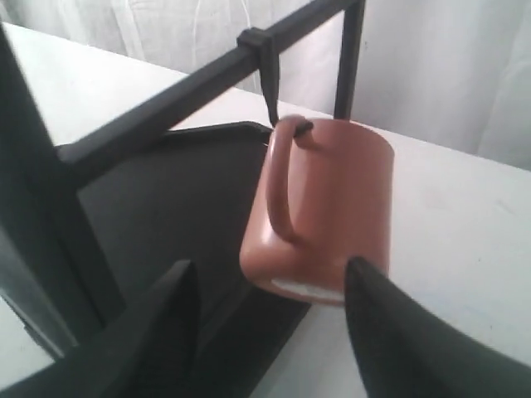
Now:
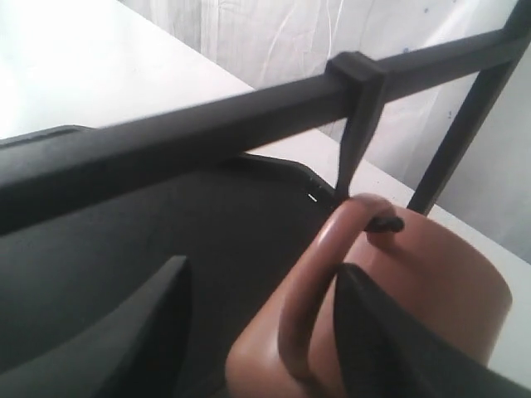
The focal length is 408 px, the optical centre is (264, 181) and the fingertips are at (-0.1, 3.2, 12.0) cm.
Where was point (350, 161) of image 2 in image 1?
[270, 97]
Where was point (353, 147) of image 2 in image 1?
[270, 90]
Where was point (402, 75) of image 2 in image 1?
[283, 34]
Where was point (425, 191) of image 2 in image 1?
[338, 110]
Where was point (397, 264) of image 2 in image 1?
[319, 157]
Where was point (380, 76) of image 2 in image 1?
[269, 39]
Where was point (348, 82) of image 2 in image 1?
[252, 48]
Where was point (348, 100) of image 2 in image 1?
[256, 59]
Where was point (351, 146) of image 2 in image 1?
[269, 90]
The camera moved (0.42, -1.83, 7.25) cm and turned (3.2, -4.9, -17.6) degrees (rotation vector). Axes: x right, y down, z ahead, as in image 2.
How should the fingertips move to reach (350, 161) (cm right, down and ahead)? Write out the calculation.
In image 1: (270, 97)
Lens distortion: small
With the camera's turn undone = (270, 97) rotated by (-3.2, 4.9, 17.6) degrees = (326, 131)
Parallax in y = 131 - 161 = -30 px
Pixels from centre = 131 - 181 = -50 px
Depth = (focal length * move down - pixels from centre * move ahead) / parallax = (408 * (-1.83) - (-50) * 7.25) / (-30) = (-746.64 - (-362.5)) / (-30) = -384.14 / (-30) = 12.8 cm
Right of the camera = (x - centre x) * depth / focal length = (350 - 264) * 12.8 / 408 = 2.7 cm
Down from the camera = (y - centre y) * depth / focal length = (161 - 181) * 12.8 / 408 = -0.6 cm
From the fingertips = (right, down, depth) - fingertips = (2.7, -0.6, 12.8) - (-0.1, 3.2, 12.0) = (2.8, -3.8, 0.8) cm
Between the fingers? no
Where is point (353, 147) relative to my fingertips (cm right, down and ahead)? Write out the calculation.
In image 1: (270, 90)
Lens distortion: small
With the camera's turn undone = (270, 90) rotated by (-3.2, 4.9, 17.6) degrees = (328, 124)
Parallax in x = 328 - 353 = -25 px
Pixels from centre = 328 - 264 = 64 px
Depth = (focal length * move right - pixels from centre * move ahead) / parallax = (408 * 0.42 - 64 * 7.25) / (-25) = (171.36 - 464) / (-25) = -292.64 / (-25) = 11.7 cm
Right of the camera = (x - centre x) * depth / focal length = (353 - 264) * 11.7 / 408 = 2.6 cm
Down from the camera = (y - centre y) * depth / focal length = (147 - 181) * 11.7 / 408 = -1.0 cm
From the fingertips = (right, down, depth) - fingertips = (2.6, -1.0, 11.7) - (-0.1, 3.2, 12.0) = (2.7, -4.2, -0.3) cm
Between the fingers? no
